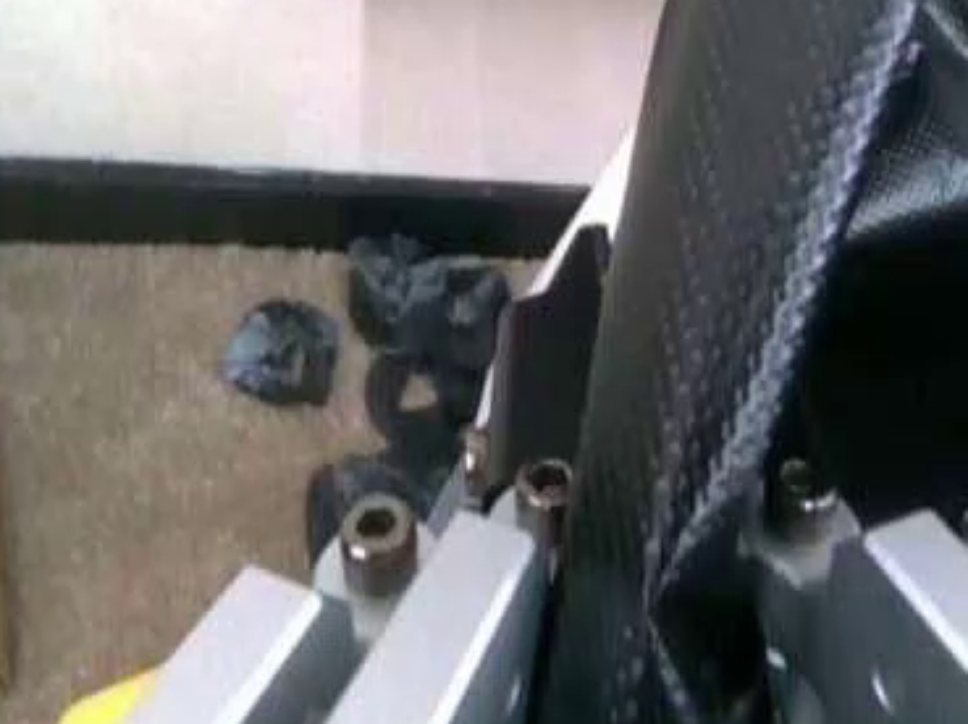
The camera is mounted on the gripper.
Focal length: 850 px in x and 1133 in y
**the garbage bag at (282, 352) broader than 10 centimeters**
no

